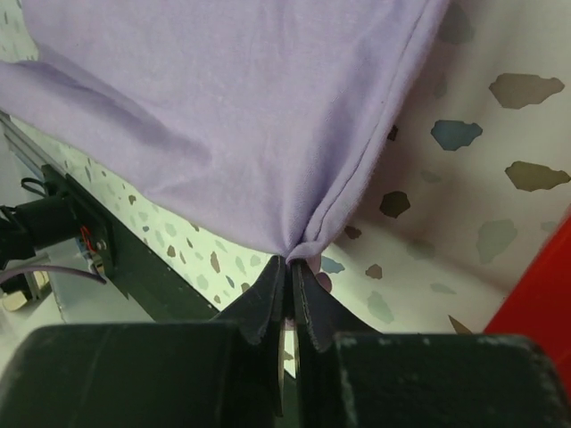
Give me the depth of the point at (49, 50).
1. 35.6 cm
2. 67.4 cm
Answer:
1.
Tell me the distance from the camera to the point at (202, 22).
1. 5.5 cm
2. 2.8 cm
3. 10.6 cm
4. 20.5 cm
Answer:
4.
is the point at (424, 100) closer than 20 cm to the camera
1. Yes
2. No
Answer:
1.
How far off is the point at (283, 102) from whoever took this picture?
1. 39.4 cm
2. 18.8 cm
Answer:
2.
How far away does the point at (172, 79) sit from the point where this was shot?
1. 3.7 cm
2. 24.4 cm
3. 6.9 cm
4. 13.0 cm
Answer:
2.
